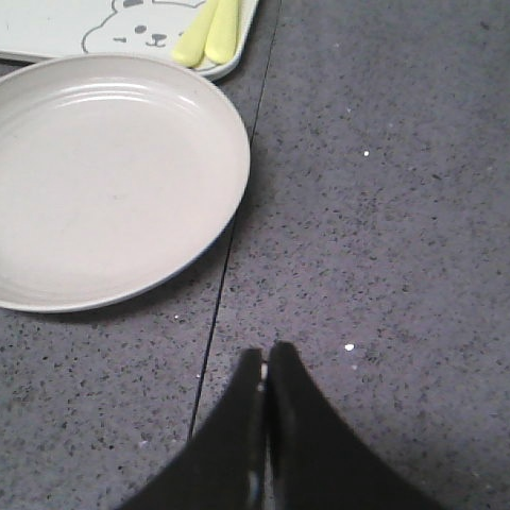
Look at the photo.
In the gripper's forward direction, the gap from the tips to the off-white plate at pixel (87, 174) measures 0.233 m.
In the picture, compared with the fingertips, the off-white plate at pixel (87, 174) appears higher.
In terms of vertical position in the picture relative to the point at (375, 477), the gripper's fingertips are further up.
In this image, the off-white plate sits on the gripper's left.
